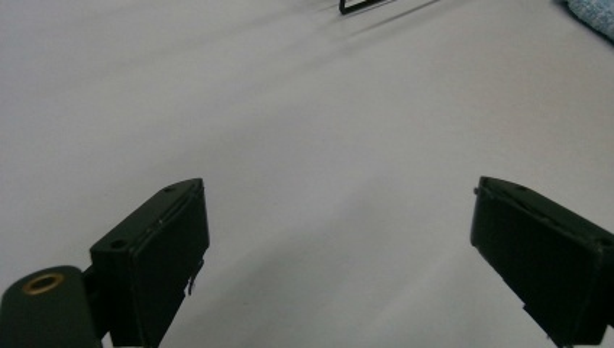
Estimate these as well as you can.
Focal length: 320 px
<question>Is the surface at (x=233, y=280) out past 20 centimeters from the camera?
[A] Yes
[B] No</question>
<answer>[B] No</answer>
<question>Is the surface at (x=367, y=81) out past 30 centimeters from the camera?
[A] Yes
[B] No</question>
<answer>[B] No</answer>
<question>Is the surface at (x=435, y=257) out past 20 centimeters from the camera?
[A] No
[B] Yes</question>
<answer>[A] No</answer>
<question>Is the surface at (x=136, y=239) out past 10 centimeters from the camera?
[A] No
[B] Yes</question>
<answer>[A] No</answer>
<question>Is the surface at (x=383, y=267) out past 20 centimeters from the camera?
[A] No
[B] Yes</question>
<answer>[A] No</answer>
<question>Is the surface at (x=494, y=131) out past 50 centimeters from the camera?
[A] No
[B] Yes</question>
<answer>[A] No</answer>
